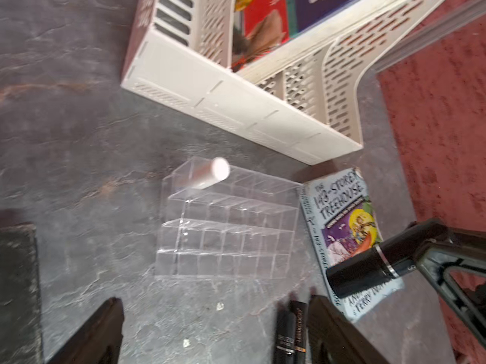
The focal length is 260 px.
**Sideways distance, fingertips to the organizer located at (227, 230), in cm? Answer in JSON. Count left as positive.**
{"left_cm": -1.4}

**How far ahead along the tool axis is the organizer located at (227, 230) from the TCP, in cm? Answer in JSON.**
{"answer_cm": 18.0}

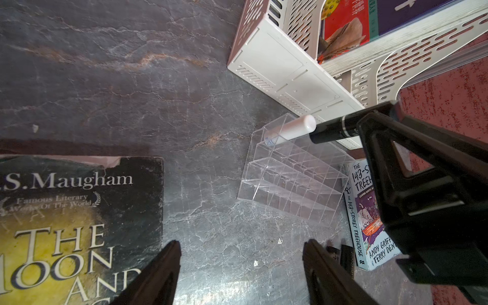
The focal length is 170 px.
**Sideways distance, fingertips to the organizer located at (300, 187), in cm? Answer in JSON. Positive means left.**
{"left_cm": -9.9}

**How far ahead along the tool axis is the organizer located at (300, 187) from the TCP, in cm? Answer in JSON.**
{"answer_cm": 16.9}

